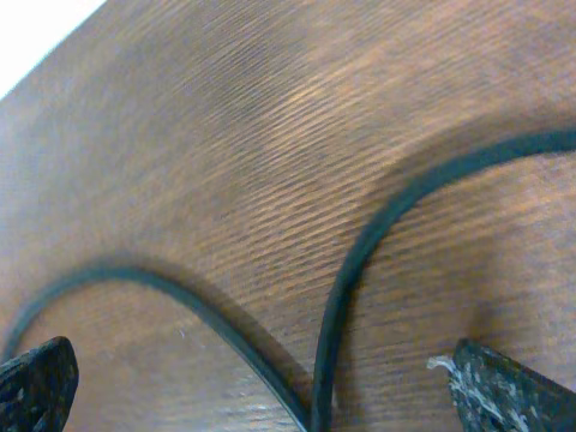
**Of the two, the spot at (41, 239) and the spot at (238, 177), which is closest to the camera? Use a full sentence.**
Of the spot at (41, 239) and the spot at (238, 177), the shallower in depth is the spot at (238, 177).

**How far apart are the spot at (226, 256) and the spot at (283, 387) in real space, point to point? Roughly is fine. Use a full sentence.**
The straight-line distance between the spot at (226, 256) and the spot at (283, 387) is 5 cm.

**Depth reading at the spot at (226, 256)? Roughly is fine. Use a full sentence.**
The estimated depth of the spot at (226, 256) from the camera is 13 cm.

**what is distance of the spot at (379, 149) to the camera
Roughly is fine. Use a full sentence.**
The spot at (379, 149) appears at a camera distance of 12 cm.

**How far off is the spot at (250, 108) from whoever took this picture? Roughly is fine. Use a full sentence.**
Relative to the camera, the spot at (250, 108) sits at a depth of 13 cm.

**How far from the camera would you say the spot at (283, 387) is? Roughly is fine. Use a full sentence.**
The range from the camera to the spot at (283, 387) is 12 cm.

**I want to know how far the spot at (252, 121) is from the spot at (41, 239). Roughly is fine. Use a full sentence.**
Taking depth into account, the spot at (252, 121) and the spot at (41, 239) are 12 cm apart.

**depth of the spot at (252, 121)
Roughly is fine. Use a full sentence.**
The camera sees the spot at (252, 121) at a depth of 13 cm.

